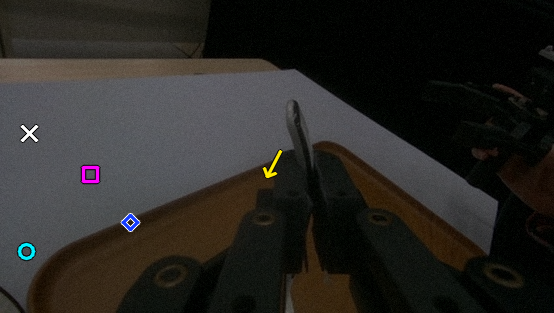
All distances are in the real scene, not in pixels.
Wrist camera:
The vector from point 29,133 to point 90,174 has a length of 0.076 metres.
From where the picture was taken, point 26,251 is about 0.187 metres away.
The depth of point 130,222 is 0.217 metres.
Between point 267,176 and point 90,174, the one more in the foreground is point 90,174.
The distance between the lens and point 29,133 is 0.263 metres.
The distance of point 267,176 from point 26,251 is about 0.214 metres.
